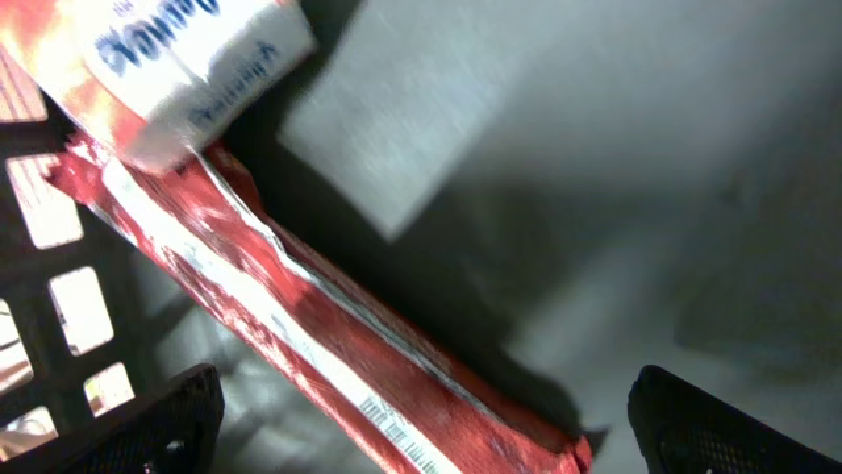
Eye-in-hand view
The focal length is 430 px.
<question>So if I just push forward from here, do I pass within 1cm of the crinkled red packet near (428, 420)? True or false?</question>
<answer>False.</answer>
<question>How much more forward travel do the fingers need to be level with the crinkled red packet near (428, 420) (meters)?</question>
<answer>Approximately 0.011m.</answer>
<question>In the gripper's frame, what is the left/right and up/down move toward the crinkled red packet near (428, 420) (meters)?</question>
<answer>Right: 0.002m, then down: 0.022m.</answer>
